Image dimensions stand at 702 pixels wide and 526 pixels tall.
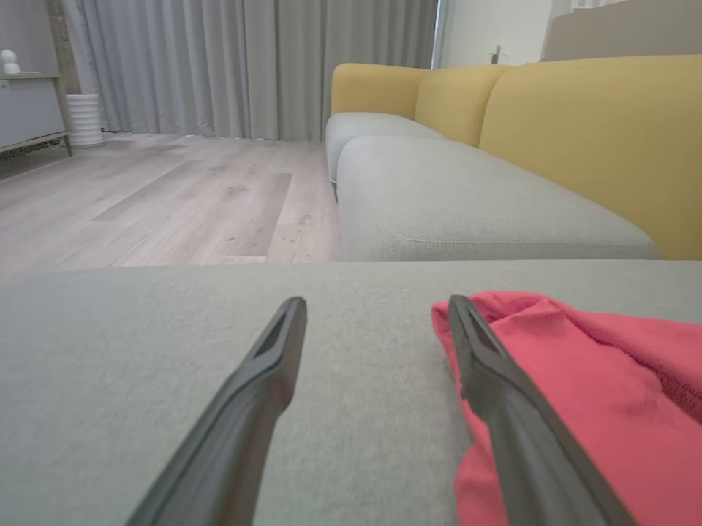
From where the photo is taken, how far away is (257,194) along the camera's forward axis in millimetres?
1852

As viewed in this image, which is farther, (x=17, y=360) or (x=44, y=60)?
(x=44, y=60)

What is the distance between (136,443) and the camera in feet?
0.614

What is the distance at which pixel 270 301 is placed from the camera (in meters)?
0.315

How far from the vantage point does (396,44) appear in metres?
3.179

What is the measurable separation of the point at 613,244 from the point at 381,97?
2269 mm

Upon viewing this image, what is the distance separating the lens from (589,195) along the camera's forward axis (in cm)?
87.4

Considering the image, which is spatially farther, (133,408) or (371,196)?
(371,196)

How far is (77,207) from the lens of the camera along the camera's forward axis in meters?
1.575

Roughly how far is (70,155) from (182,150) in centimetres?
67.9

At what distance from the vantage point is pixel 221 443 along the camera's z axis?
0.062 m

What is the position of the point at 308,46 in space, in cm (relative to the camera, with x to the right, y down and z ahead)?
(-35.8, -186.0, 315.2)

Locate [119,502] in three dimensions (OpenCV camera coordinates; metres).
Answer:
(-0.106, 0.110, 0.160)

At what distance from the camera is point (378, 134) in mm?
1522

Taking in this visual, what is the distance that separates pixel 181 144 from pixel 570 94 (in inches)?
111.46

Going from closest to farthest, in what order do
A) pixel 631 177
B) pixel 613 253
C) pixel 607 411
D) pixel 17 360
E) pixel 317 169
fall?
pixel 607 411, pixel 17 360, pixel 613 253, pixel 631 177, pixel 317 169

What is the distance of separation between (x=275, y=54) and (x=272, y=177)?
1602 millimetres

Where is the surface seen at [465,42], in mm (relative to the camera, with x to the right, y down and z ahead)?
(802, -1553, 2499)

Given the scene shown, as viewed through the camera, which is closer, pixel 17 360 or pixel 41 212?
pixel 17 360

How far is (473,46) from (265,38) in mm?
1748

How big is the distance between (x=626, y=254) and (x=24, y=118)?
276.7cm

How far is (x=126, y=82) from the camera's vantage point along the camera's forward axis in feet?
10.435

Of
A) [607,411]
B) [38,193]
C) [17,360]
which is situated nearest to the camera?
[607,411]
